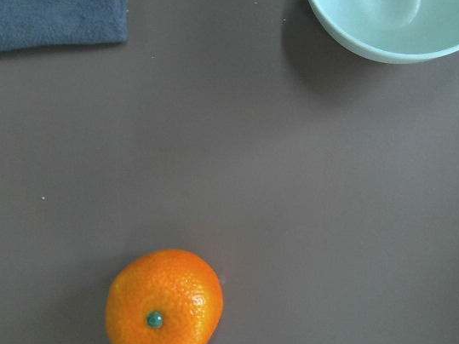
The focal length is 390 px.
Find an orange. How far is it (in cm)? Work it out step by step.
Location: (165, 297)
Endpoints: (106, 307), (222, 307)
Span in the image = 222 - 106 = 116 px
Real span ≈ 7.0 cm
Depth = focal length * real span / span in the image = 390 * 7.0 / 116 = 23.5 cm
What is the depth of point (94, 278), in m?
0.28
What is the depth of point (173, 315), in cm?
22.7
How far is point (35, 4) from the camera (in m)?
0.28
